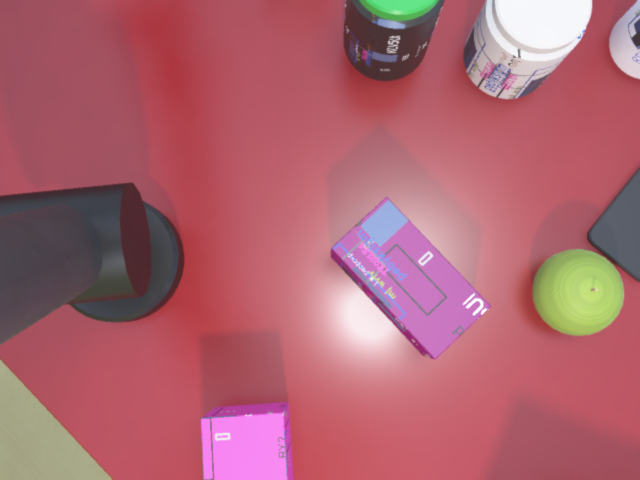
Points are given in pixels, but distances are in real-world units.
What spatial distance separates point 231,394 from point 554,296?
29.9cm

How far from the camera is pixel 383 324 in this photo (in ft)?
2.151

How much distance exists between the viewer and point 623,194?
0.659 m

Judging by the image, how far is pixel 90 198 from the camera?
50.3 cm

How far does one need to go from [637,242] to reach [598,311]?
0.347 ft

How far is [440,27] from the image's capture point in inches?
27.13

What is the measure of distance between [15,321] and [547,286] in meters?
0.427

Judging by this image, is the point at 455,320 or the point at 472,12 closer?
the point at 455,320

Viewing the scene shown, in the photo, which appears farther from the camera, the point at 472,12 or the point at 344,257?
the point at 472,12

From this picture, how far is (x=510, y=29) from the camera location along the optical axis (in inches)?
22.06

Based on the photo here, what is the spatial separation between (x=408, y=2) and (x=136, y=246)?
0.276 metres

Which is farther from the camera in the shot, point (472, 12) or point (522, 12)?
point (472, 12)

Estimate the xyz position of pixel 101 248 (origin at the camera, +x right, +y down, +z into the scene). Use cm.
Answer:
(-15.1, 0.6, 49.0)

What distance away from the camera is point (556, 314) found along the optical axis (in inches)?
23.65

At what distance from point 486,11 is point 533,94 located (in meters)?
0.128

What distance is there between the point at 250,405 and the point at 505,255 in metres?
0.273

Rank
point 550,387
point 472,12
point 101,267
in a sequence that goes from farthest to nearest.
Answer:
point 472,12 > point 550,387 > point 101,267

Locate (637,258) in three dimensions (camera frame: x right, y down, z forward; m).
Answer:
(0.292, 0.017, 0.652)

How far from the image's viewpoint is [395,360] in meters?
0.652

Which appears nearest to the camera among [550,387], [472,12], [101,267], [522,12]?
[101,267]

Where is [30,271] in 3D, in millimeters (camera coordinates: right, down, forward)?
(-150, 16, 368)

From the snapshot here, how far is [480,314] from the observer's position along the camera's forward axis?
1.897 ft

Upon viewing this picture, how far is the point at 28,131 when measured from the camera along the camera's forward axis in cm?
68.1
